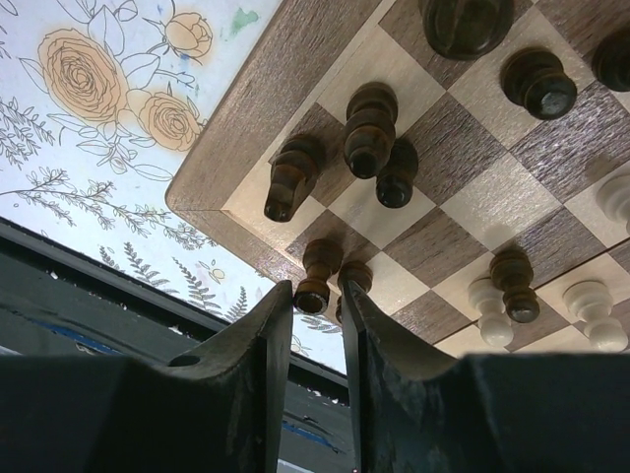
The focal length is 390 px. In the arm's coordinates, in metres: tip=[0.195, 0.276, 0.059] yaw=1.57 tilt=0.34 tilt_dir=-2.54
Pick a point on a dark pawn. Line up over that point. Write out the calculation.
Dark pawn: pixel (320, 260)
Where the gripper would land: (314, 290)
Offset right in the image ~ -0.001 m
Offset up in the image ~ 0.003 m
Image right, in the arm's axes = (cos(yaw), sin(yaw)) = (cos(1.57), sin(1.57)) = (0.001, 1.000)
Image up, in the arm's axes = (-sin(yaw), cos(yaw)) = (-1.000, 0.001)
Move = offset right * image right + offset up * image up = -0.001 * (0.001, 1.000) + 0.003 * (-1.000, 0.001) = (-0.003, -0.001) m
New position = tip + move = (0.195, 0.276) + (-0.003, -0.001) = (0.192, 0.275) m
Distance to move = sqrt((-0.003)**2 + (-0.001)**2) = 0.003 m
Lined up before moving (within 0.02 m)? 0.003 < 0.02, so yes
